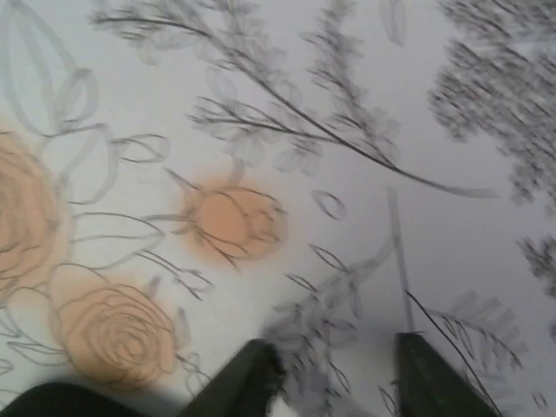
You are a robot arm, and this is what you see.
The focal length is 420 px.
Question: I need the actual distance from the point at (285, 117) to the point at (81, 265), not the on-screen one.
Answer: 5.5 centimetres.

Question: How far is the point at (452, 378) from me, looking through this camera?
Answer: 6.6 centimetres.

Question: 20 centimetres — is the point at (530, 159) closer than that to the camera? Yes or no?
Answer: Yes.

